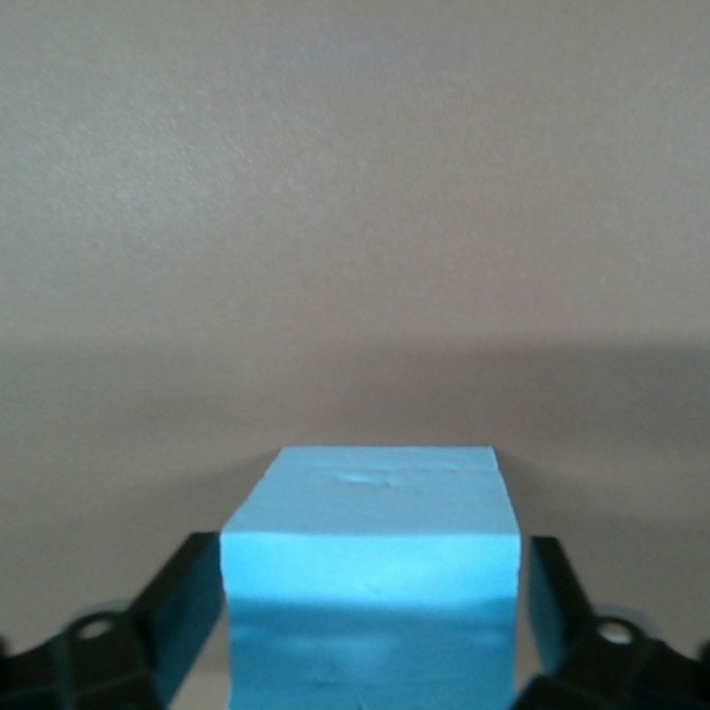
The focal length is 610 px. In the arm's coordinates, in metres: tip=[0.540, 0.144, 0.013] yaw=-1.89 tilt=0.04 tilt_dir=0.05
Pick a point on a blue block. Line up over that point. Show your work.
Blue block: pixel (372, 577)
Going straight down, the gripper lands at: (379, 557)
Error right in the image ~ 0.002 m
Error up in the image ~ 0.017 m, ignoring height (the point only appears below the landing spot because of the viewpoint)
Image right, in the arm's axes = (cos(yaw), sin(yaw)) = (cos(-1.89), sin(-1.89)) = (-0.314, -0.949)
Image up, in the arm's axes = (-sin(yaw), cos(yaw)) = (0.949, -0.314)
Move = error right * image right + error up * image up = 0.002 * (-0.314, -0.949) + 0.017 * (0.949, -0.314) = (0.016, -0.007) m
Goal = tip + move = (0.540, 0.144) + (0.016, -0.007) = (0.556, 0.137) m
Distance to move = sqrt(0.016**2 + (-0.007)**2) = 0.017 m
Already lined up (within 0.02 m)? 0.017 < 0.02, so yes
